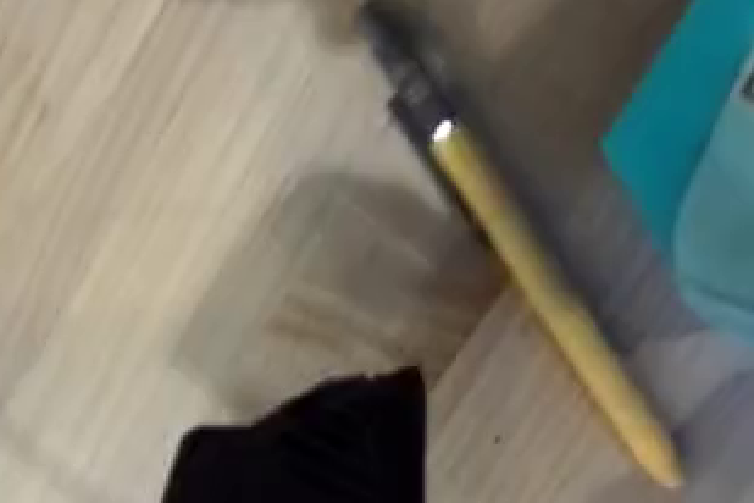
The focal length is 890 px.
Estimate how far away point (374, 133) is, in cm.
21.6
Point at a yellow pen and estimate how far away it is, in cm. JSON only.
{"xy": [423, 111], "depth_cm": 20.6}
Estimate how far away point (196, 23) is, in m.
0.208
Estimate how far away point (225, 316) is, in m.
0.229
